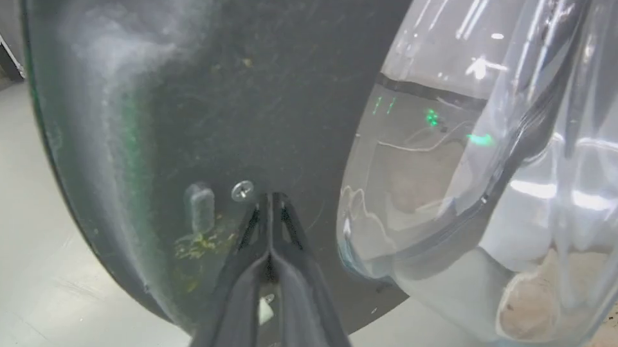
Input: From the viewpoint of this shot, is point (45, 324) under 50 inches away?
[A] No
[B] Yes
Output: B
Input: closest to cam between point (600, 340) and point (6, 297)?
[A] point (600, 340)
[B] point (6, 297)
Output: A
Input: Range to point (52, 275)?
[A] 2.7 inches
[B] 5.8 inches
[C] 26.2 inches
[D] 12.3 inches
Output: C
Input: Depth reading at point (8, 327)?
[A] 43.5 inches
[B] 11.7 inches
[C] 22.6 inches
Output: C
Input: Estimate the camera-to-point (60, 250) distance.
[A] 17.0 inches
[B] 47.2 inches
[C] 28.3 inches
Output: C
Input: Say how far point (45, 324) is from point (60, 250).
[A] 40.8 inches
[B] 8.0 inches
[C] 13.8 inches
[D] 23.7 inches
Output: B
